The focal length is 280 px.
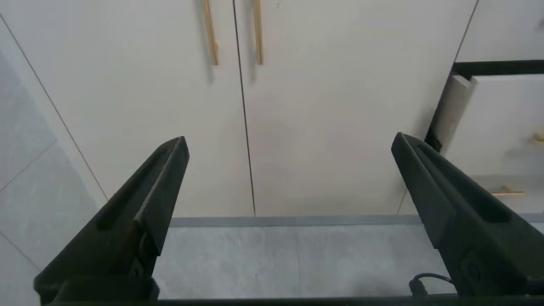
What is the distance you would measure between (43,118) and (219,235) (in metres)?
0.52

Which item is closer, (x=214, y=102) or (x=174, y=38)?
(x=174, y=38)

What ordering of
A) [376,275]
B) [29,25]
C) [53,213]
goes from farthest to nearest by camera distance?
[376,275] > [53,213] > [29,25]

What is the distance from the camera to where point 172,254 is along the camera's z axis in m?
0.79

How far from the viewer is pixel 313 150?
0.63 metres

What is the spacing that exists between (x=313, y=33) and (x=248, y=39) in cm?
11.3

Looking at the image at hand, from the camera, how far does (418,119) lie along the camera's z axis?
58.5 cm

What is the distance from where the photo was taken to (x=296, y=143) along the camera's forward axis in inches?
24.36

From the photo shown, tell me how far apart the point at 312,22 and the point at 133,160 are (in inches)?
19.28

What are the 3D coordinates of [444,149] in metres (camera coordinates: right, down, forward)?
(0.372, -0.015, 0.592)

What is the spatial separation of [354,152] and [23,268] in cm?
73.0

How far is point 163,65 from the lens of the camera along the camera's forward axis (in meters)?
0.51

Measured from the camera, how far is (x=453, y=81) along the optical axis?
538 millimetres

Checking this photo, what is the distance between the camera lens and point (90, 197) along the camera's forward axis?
0.71 m

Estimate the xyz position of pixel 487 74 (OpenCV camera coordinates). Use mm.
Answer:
(418, -159, 531)

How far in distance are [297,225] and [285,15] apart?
0.60m

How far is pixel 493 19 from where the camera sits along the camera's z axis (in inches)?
18.42

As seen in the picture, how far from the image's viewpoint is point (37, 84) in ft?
1.73

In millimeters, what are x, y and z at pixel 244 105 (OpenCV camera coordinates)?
(-56, -102, 564)

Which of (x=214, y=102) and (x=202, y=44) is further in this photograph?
(x=214, y=102)

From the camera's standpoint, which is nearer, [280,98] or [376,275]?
[280,98]

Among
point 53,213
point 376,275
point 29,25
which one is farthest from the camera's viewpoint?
point 376,275

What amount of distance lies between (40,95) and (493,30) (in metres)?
0.86
